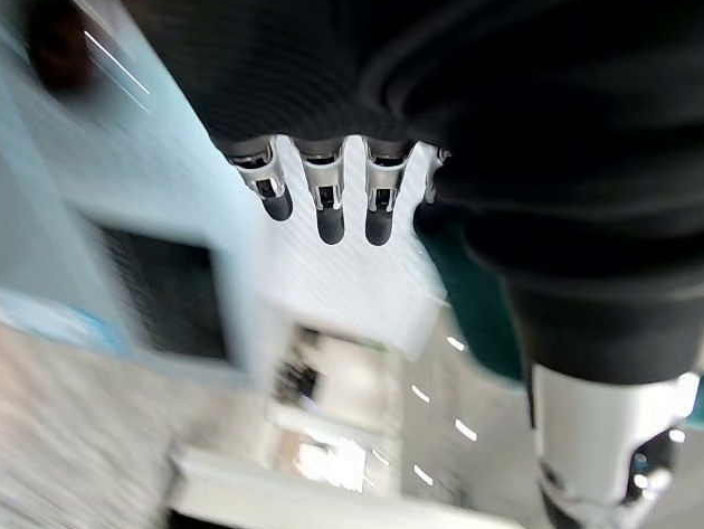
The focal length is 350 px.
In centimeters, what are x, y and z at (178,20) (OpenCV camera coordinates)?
(-3.2, -4.5, 6.9)

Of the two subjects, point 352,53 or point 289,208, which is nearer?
point 352,53

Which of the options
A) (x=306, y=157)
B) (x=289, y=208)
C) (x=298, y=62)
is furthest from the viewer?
(x=289, y=208)

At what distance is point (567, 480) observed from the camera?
0.084 m

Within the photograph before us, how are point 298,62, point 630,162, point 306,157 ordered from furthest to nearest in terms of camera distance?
point 306,157 > point 298,62 > point 630,162

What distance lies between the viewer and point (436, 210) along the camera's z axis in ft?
0.416

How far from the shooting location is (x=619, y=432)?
0.073 metres

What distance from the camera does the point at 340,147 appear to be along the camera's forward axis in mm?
129

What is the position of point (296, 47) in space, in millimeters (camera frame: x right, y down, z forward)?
(-10, -41, 70)

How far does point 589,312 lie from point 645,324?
0.010 m

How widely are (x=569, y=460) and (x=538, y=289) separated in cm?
4.7

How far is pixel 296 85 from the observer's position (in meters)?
0.078

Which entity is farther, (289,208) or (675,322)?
(289,208)

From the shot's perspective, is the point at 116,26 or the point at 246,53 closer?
the point at 246,53

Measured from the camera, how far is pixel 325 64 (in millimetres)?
71

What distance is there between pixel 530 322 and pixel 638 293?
21 mm

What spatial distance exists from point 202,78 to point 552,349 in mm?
98

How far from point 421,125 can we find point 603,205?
3.5 cm

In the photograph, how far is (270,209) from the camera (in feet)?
0.565

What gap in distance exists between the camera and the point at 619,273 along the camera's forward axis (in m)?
0.058

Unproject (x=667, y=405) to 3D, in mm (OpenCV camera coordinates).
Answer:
(67, 30, 71)

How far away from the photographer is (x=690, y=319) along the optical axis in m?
0.064

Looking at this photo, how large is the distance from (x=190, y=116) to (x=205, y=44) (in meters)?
0.162
